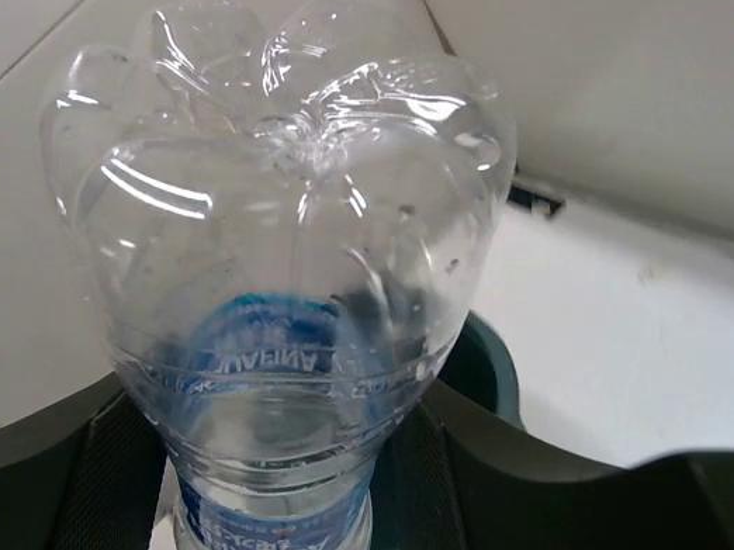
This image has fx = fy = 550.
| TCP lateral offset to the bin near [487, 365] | 13.7 cm to the right |
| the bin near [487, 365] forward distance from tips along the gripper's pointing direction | 12.5 cm |
